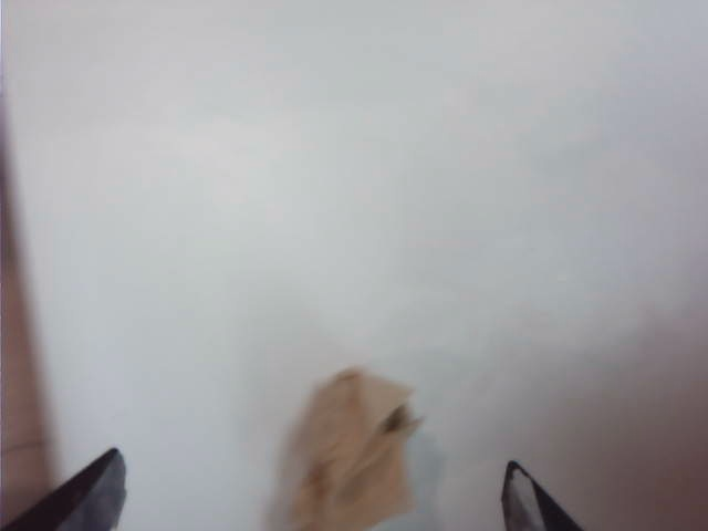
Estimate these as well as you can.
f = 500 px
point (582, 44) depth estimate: 0.25 m
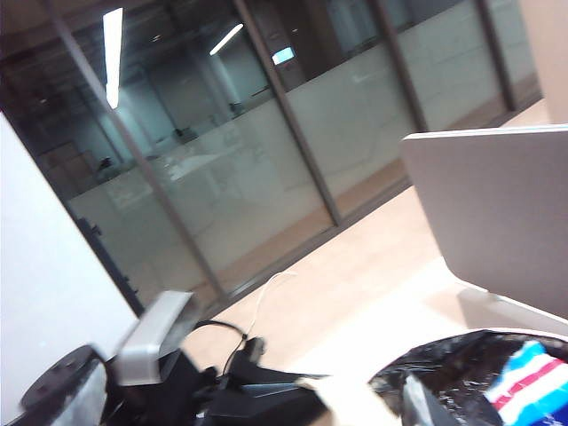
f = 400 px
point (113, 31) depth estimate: 2.54 m
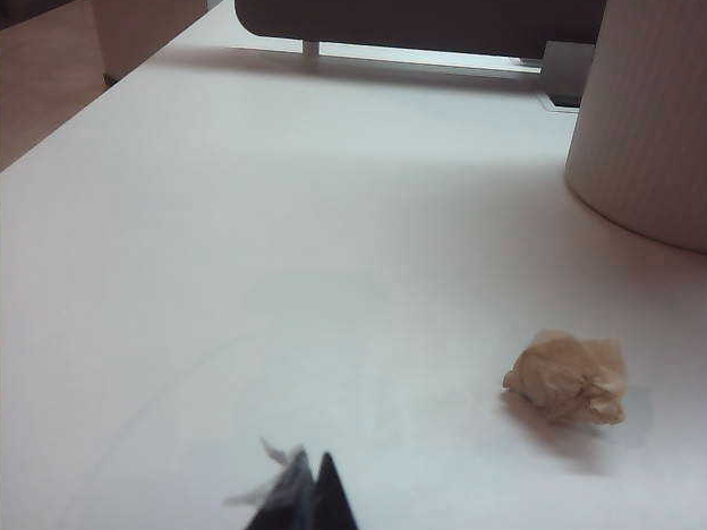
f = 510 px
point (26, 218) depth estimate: 0.37 m
